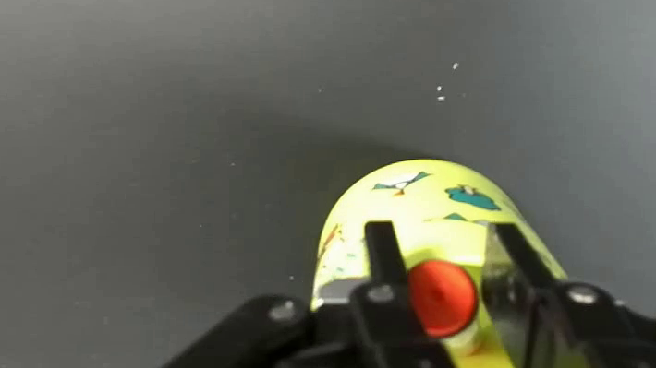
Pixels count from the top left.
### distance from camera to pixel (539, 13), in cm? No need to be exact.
Estimated at 25 centimeters.

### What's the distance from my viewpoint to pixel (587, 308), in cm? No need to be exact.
Pixel (587, 308) sits about 12 centimeters away.

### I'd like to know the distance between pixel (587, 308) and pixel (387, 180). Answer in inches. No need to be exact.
About 5 inches, straight-line.

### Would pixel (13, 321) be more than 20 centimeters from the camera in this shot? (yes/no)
yes

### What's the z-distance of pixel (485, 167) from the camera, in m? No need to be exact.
About 0.27 meters.

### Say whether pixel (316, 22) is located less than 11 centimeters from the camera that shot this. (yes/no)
no

